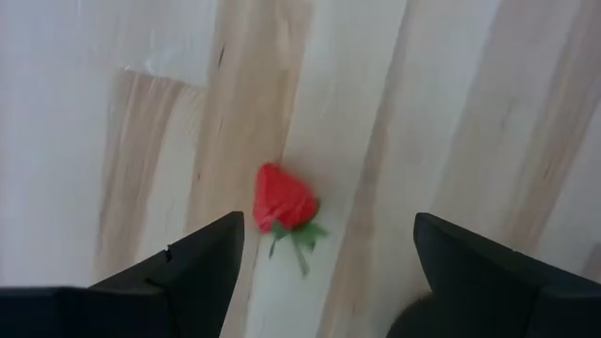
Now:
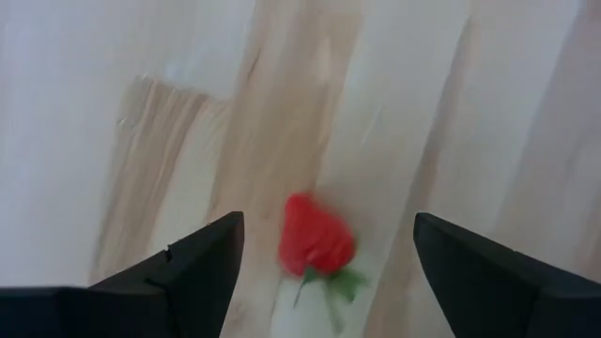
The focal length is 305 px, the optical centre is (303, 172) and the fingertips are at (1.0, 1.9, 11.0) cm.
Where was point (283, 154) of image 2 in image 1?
[252, 130]
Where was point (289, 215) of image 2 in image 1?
[260, 181]
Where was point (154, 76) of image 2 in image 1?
[135, 68]
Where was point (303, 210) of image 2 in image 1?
[272, 177]
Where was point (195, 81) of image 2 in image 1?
[171, 71]
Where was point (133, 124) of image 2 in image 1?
[122, 111]
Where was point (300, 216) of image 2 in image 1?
[270, 181]
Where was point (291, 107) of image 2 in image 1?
[257, 90]
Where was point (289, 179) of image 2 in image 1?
[259, 152]
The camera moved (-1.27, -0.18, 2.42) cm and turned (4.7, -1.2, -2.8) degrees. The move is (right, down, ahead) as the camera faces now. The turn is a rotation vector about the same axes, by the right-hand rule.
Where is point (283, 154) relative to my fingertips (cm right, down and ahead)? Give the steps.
Same point in image 1: (252, 130)
Lens distortion: small
Corrected for the turn = (252, 130) rotated by (-4.7, 1.2, 2.8) degrees = (260, 153)
Disparity in x = 260 - 283 = -23 px
Pixels from centre = 260 - 303 = -43 px
Depth = (focal length * move right - pixels from centre * move ahead) / disparity = (305 * (-1.27) - (-43) * 2.42) / (-23) = (-387.35 - (-104.06)) / (-23) = -283.29 / (-23) = 12.3 cm
Right of the camera = (x - centre x) * depth / focal length = (283 - 303) * 12.3 / 305 = -0.8 cm
Down from the camera = (y - centre y) * depth / focal length = (154 - 172) * 12.3 / 305 = -0.7 cm
Offset = (right, down, depth) - fingertips = (-0.8, -0.7, 12.3) - (1.0, 1.9, 11.0) = (-1.8, -2.6, 1.3) cm
Would closing now pinch that exact spot? no
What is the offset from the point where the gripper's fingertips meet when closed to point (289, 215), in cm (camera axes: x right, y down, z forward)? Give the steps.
Same point in image 1: (260, 181)
Lens distortion: small
Corrected for the turn = (260, 181) rotated by (-4.7, 1.2, 2.8) degrees = (265, 204)
Disparity in x = 265 - 289 = -24 px
Pixels from centre = 265 - 303 = -38 px
Depth = (focal length * move right - pixels from centre * move ahead) / disparity = (305 * (-1.27) - (-38) * 2.42) / (-24) = (-387.35 - (-91.96)) / (-24) = -295.39 / (-24) = 12.3 cm
Right of the camera = (x - centre x) * depth / focal length = (289 - 303) * 12.3 / 305 = -0.6 cm
Down from the camera = (y - centre y) * depth / focal length = (215 - 172) * 12.3 / 305 = 1.7 cm
Offset = (right, down, depth) - fingertips = (-0.6, 1.7, 12.3) - (1.0, 1.9, 11.0) = (-1.6, -0.2, 1.3) cm
Would closing now pinch that exact spot? maybe
